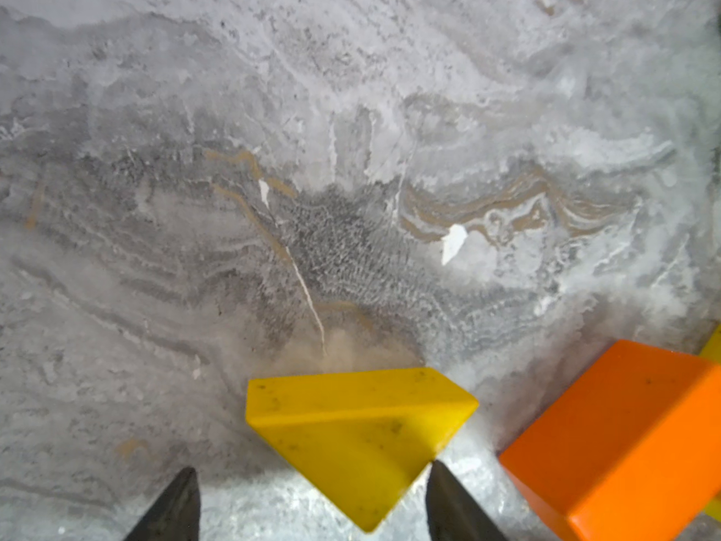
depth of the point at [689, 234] 0.146 meters or so.
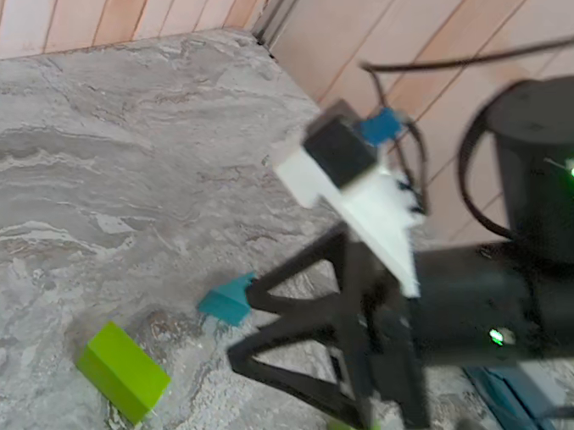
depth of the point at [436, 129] 0.828 meters or so.
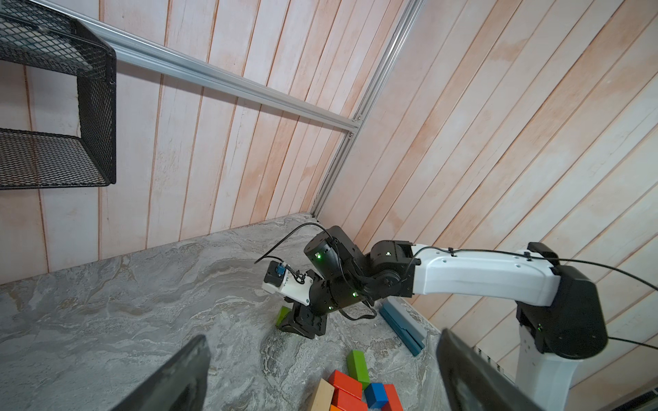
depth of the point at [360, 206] 0.912 meters or so.
